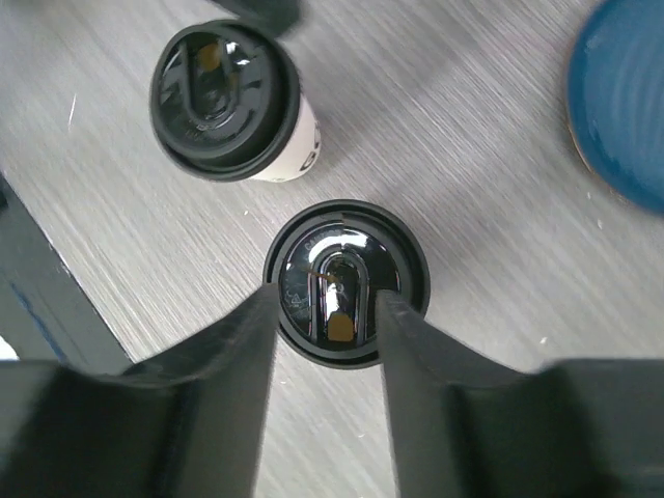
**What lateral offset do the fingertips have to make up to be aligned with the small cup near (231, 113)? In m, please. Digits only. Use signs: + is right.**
-0.051

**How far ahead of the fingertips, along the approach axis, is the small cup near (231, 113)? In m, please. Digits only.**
0.108

